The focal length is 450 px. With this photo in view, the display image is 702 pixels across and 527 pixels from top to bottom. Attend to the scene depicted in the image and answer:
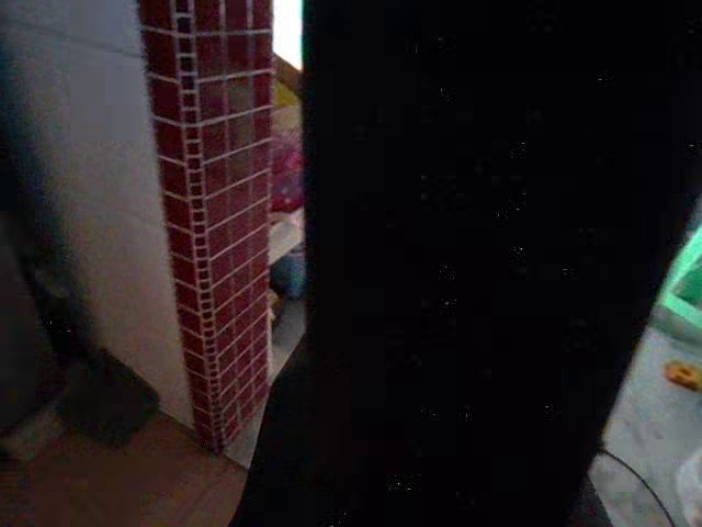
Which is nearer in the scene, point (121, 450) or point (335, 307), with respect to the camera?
point (335, 307)

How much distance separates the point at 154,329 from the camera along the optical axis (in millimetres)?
807

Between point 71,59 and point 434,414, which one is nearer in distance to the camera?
point 434,414

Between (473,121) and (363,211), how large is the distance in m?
0.01

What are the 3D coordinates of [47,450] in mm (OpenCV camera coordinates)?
(-584, 370, 855)

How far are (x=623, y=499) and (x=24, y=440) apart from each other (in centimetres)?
116.1

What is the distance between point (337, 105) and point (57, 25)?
684 millimetres

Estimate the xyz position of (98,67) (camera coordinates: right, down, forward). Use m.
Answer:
(-0.315, -0.237, 0.552)

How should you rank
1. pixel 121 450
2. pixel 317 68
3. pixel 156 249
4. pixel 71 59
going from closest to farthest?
pixel 317 68 → pixel 71 59 → pixel 156 249 → pixel 121 450

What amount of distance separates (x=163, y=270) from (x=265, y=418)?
68.6cm

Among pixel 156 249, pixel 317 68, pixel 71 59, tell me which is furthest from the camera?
pixel 156 249

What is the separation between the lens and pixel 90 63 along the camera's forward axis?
555 mm

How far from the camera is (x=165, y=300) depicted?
0.73m

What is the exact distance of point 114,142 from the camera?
23.83 inches

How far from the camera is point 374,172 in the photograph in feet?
0.15

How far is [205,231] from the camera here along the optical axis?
612 millimetres

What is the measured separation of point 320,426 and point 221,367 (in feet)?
2.54

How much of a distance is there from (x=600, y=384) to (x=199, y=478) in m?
0.94

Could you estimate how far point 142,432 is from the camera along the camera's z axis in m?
0.91

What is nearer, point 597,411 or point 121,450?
point 597,411

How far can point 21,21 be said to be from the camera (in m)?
0.58

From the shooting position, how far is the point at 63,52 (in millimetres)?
573

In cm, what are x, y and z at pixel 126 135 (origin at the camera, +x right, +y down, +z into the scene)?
(-29.7, -16.2, 58.6)
